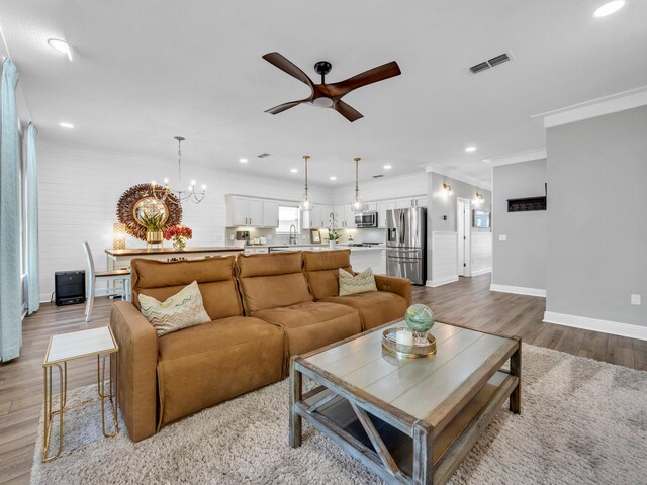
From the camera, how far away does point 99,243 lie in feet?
17.8

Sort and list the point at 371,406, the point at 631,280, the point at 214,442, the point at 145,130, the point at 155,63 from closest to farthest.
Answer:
the point at 371,406, the point at 214,442, the point at 155,63, the point at 631,280, the point at 145,130

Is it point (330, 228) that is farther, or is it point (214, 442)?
point (330, 228)

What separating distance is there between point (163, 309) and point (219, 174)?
5417mm

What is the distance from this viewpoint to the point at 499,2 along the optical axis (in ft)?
6.57

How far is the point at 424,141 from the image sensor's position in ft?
16.3

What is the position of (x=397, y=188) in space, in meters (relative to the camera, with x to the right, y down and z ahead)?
(1.95, -1.42, 7.74)

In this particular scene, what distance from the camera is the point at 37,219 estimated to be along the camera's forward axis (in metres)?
4.50

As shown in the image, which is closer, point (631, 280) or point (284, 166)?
point (631, 280)

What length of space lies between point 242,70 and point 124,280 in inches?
129

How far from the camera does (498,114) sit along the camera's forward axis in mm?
3865

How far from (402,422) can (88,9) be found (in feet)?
10.5

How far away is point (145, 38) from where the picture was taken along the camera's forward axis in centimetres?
238

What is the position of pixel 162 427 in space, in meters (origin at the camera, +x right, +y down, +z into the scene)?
(-0.97, 1.12, 1.78)

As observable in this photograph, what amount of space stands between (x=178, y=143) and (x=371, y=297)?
420 cm

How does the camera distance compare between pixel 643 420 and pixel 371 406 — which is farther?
pixel 643 420

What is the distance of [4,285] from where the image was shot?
264 centimetres

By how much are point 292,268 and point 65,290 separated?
4.17 m

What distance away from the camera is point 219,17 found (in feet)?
7.06

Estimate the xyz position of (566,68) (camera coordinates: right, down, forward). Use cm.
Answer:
(232, -166, 282)

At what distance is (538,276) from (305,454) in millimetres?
5804

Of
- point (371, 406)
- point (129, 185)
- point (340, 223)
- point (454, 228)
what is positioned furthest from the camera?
point (340, 223)

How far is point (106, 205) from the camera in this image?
5512 mm
